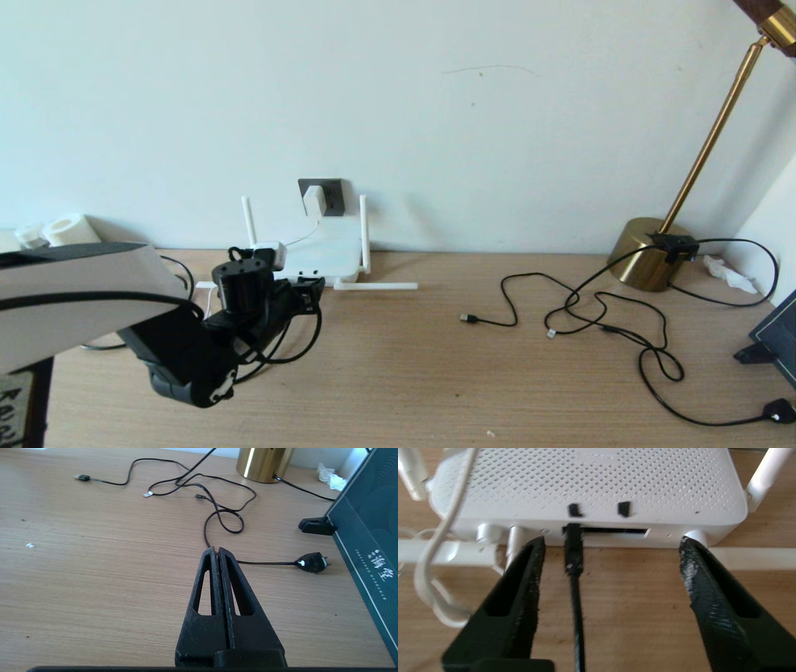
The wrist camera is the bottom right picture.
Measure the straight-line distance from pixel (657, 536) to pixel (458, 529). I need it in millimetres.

122

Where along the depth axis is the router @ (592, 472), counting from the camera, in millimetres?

153

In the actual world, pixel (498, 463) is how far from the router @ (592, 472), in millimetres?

59

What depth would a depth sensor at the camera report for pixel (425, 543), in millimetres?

143

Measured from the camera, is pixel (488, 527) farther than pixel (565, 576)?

No.

